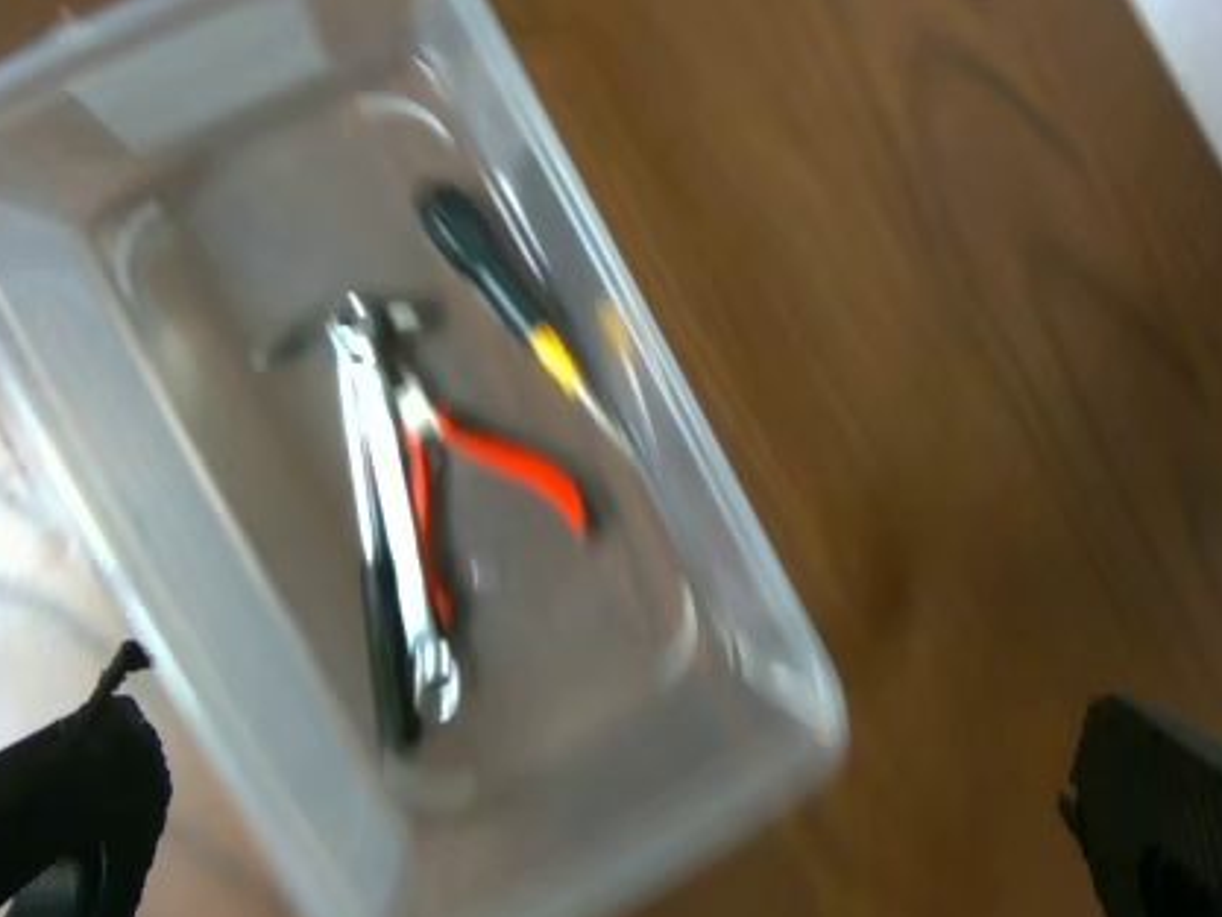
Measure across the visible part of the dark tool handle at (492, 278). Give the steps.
Physical size ≈ 7.1 cm
Opposite edges: (432, 188), (528, 332)
Size in the image = sqrt((528 - 432)^2 + (332 - 188)^2) = 173 px
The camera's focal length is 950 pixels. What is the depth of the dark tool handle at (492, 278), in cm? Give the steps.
Depth = focal length * physical size / size in the image = 950 * 7.1 / 173 = 39.0 cm
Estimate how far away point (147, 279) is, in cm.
38.4
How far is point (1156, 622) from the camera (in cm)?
44.8
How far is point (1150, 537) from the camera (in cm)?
44.8
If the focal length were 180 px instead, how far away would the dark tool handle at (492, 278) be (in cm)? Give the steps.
Depth = focal length * physical size / size in the image = 180 * 7.1 / 173 = 7.4 cm
